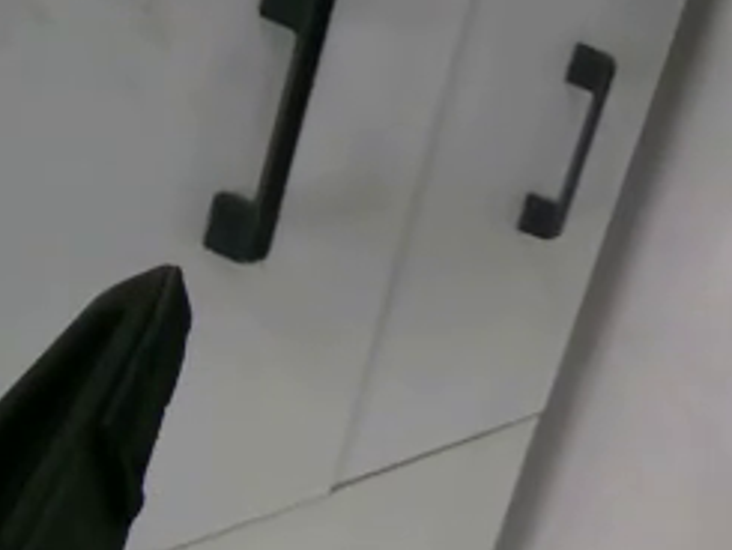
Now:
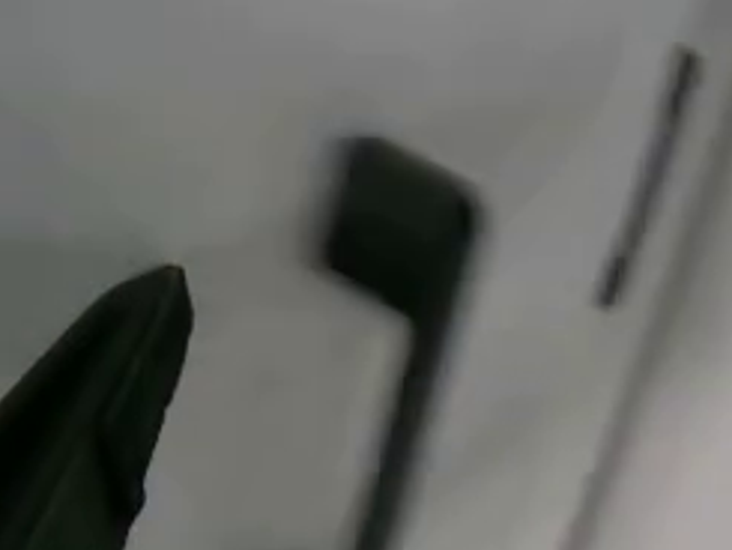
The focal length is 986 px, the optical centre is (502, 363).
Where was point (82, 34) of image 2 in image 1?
out of view
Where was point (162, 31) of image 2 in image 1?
out of view
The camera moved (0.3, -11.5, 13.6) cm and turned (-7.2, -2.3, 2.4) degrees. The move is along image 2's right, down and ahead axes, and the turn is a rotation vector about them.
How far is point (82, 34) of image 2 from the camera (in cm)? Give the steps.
Match in image 1: out of view, so can't triangulate
Estimated depth ≈ 15.1 cm
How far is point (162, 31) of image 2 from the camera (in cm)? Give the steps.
Match in image 1: out of view, so can't triangulate
Estimated depth ≈ 16.1 cm
